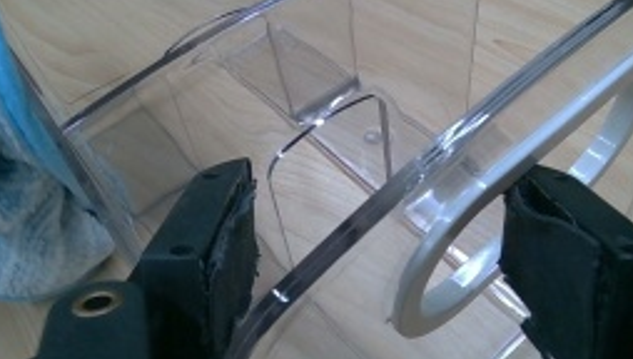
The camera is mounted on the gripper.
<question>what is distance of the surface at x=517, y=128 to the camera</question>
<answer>9.0 cm</answer>
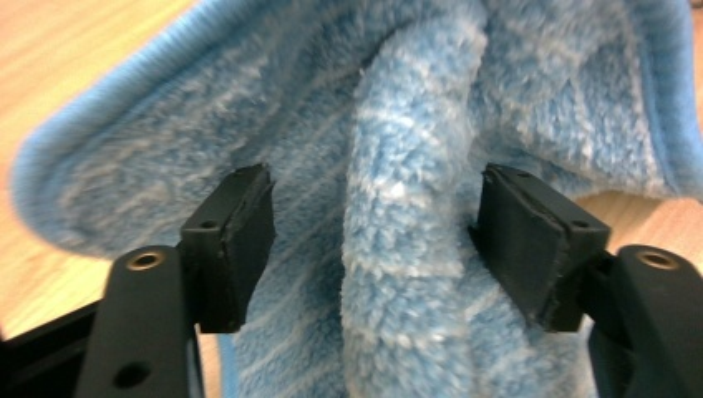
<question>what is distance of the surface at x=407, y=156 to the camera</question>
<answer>8.0 cm</answer>
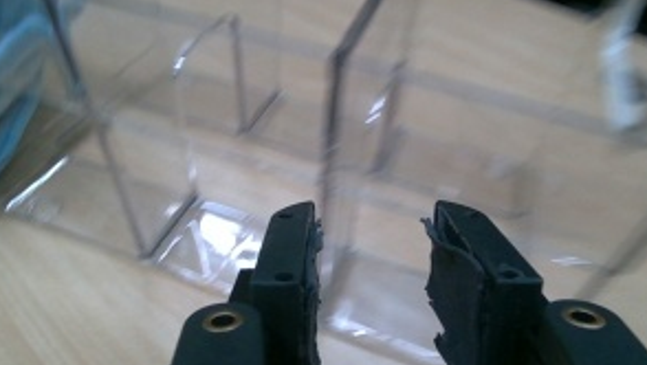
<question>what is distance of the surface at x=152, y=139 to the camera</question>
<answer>26.7 cm</answer>
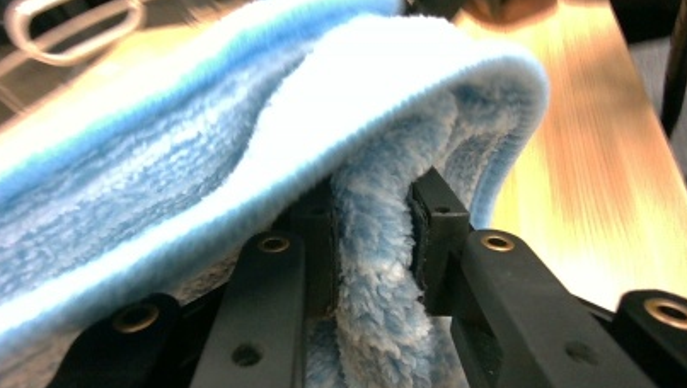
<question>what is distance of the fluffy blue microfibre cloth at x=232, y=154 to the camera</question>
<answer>8.1 cm</answer>
